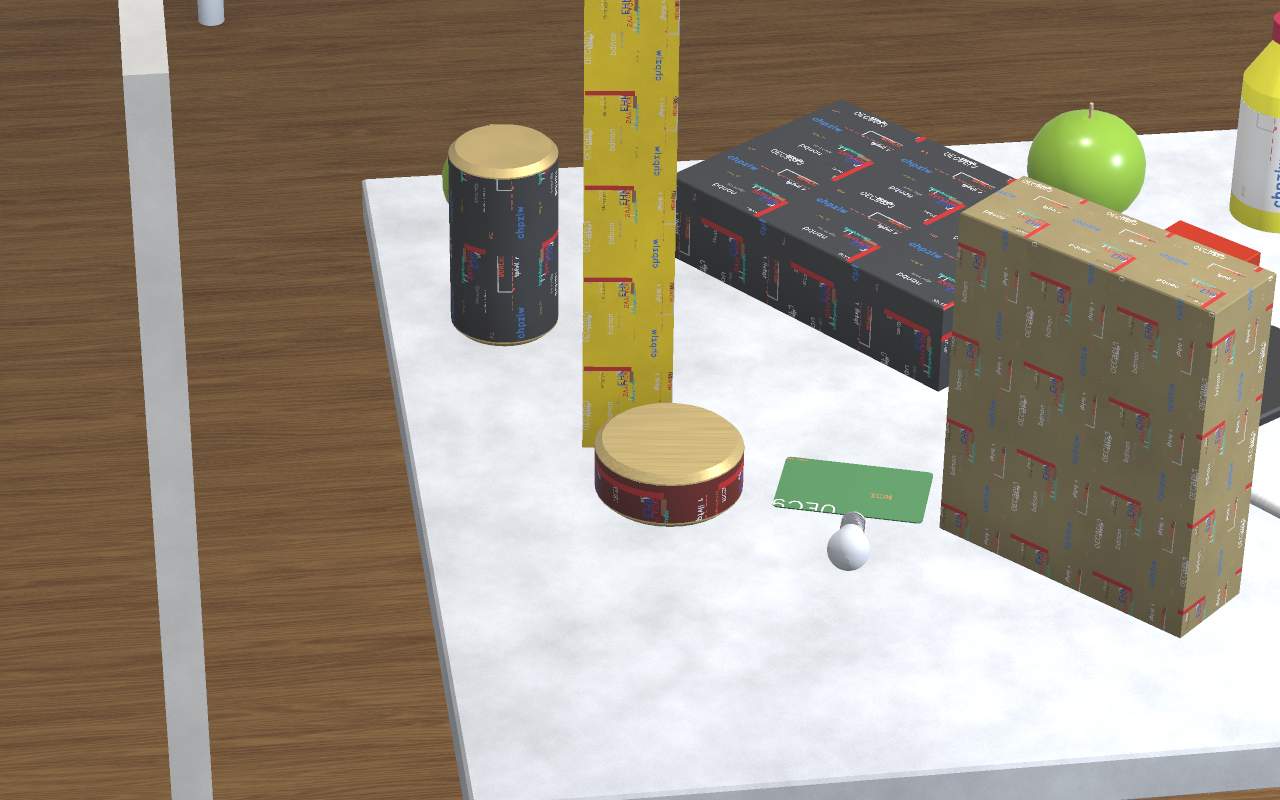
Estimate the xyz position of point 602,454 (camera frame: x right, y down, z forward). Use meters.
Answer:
(-0.021, 0.031, 2.075)

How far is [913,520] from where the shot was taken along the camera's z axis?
2.08m

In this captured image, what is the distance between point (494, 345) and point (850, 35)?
1.83 metres

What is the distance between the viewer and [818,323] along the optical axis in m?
2.26

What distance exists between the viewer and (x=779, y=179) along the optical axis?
7.571ft

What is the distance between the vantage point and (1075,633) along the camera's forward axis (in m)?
1.99

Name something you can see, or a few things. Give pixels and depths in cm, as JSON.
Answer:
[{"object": "box", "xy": [1104, 402], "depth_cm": 195.3}]

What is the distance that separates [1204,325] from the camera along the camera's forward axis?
6.188 ft

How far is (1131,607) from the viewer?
78.68 inches

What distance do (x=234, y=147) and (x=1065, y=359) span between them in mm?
1932

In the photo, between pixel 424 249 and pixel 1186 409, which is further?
pixel 424 249

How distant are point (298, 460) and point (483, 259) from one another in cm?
107.9

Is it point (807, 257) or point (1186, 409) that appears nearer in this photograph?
point (1186, 409)

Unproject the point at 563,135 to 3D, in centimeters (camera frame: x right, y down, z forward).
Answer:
(-7.9, -27.3, 379.8)

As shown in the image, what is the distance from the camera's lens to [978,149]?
8.106ft

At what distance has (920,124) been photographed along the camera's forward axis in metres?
3.83

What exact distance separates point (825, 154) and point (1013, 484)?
1.265 feet

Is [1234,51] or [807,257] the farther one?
[1234,51]
